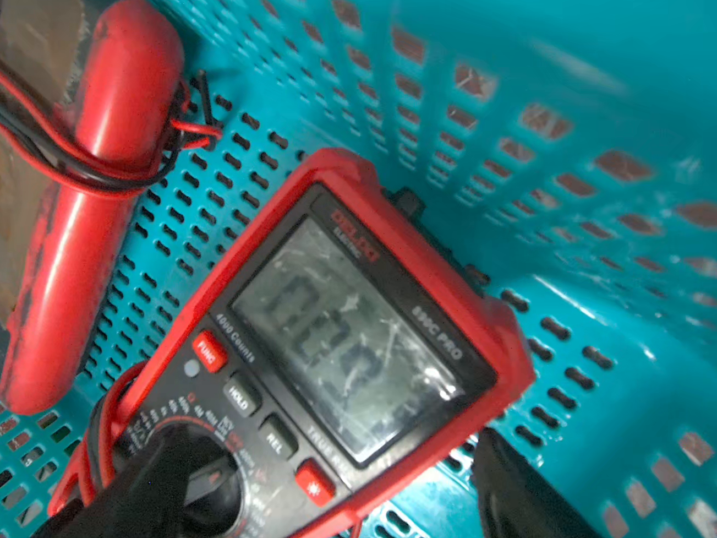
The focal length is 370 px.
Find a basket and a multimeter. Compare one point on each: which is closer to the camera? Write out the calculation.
Basket: pixel (628, 217), depth ≈ 6.0 cm
Multimeter: pixel (335, 359), depth ≈ 10.0 cm
Depths: 6.0 < 10.0
Closer: basket
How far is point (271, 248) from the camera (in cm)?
10.6
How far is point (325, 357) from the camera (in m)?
0.101
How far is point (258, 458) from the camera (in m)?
0.109
